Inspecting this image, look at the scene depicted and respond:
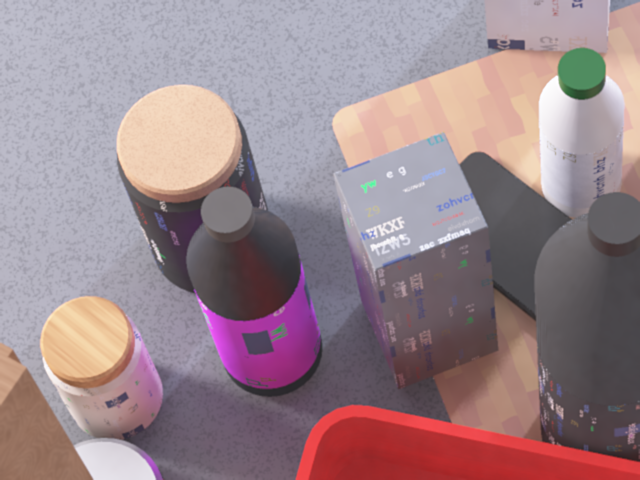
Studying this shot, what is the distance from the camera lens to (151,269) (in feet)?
4.913

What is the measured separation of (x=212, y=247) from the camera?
4.247 ft

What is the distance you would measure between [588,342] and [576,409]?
102mm

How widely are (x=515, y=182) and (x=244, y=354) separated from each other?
236 mm

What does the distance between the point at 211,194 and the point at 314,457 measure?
18.2 centimetres

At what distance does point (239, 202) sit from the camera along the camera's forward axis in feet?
4.178

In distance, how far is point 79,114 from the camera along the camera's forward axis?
5.108 feet

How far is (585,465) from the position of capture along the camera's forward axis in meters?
1.322

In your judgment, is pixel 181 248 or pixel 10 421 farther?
pixel 181 248

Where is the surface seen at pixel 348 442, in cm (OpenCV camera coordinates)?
(1.8, 12.8, 138.5)

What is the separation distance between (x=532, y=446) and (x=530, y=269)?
169 millimetres

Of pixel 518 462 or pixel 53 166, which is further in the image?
pixel 53 166

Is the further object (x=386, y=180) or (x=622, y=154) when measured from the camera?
(x=622, y=154)

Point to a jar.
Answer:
(181, 167)

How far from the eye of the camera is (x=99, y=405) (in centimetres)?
138.3

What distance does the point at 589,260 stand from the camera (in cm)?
115.6

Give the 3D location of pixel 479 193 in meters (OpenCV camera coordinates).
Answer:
(0.109, -0.032, 1.486)

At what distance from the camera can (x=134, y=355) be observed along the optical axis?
137.3 centimetres
